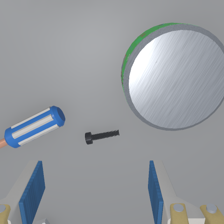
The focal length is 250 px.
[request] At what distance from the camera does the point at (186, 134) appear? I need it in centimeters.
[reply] The point at (186, 134) sits about 24.6 centimeters away.
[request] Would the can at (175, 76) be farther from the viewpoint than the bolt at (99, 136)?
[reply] No.
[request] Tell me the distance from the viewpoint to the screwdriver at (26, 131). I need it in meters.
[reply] 0.217 meters.
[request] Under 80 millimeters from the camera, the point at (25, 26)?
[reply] No.
